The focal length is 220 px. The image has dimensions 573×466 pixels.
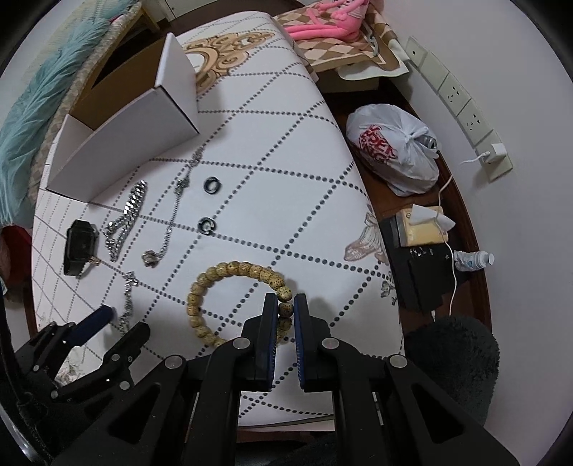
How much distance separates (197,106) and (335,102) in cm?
61.3

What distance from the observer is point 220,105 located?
179mm

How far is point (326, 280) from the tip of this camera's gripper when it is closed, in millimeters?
33

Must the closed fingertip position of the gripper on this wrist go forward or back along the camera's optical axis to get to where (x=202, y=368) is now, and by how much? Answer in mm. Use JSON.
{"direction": "back", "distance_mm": 62}

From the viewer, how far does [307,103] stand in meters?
0.166

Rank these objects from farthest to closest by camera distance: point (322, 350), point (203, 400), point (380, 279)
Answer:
1. point (380, 279)
2. point (322, 350)
3. point (203, 400)

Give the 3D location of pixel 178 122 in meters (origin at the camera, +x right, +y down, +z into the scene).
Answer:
(-0.089, -0.102, 0.150)

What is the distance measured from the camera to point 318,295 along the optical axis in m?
0.144

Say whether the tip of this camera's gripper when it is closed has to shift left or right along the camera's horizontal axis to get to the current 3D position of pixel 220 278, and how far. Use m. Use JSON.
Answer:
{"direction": "left", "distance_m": 0.047}

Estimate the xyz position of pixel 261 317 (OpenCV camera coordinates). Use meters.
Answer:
(-0.011, 0.033, 0.096)

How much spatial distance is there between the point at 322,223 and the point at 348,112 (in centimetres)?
65.3

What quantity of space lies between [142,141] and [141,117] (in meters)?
0.032

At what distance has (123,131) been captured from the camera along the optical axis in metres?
0.129

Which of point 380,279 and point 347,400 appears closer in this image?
point 347,400

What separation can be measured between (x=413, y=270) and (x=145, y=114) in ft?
2.002

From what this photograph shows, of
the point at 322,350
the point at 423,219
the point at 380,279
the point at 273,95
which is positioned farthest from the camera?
the point at 423,219

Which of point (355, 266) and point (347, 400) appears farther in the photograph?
point (355, 266)

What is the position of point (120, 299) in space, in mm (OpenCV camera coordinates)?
(-158, 54, 164)

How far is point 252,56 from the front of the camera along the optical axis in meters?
0.187

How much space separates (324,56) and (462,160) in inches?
18.30

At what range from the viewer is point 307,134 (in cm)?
16.1

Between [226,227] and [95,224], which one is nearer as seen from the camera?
[226,227]

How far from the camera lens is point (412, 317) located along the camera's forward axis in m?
0.504

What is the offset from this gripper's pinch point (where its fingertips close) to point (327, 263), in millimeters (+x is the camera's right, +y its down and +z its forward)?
(27, -23, 17)

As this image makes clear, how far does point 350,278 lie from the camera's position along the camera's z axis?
0.142 metres

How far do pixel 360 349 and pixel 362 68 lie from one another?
2.127 ft

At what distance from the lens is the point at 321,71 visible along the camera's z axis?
44.7cm
